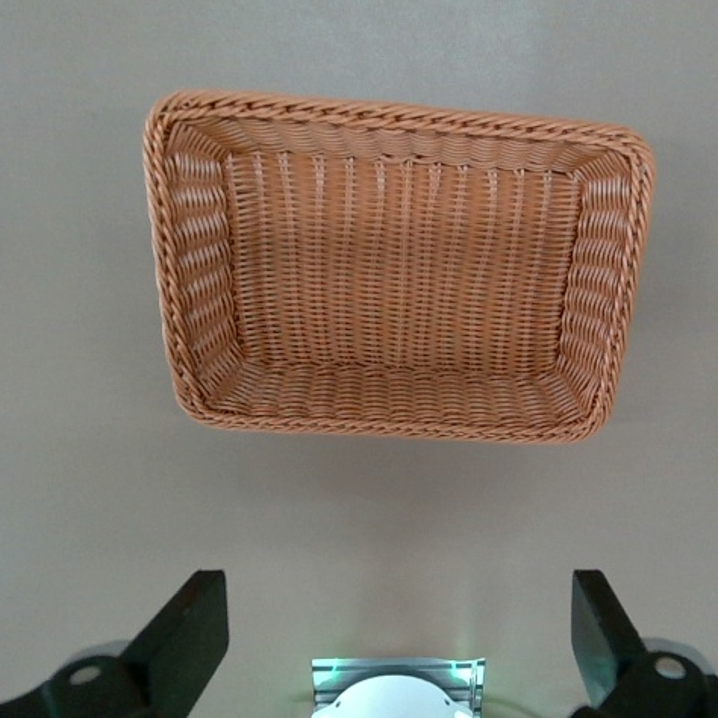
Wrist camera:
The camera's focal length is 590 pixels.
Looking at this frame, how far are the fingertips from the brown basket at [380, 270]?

34.0 centimetres, roughly.

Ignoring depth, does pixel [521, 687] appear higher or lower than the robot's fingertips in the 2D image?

In the 2D image, pixel [521, 687] appears lower than the robot's fingertips.

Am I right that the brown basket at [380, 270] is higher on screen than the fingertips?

Yes.

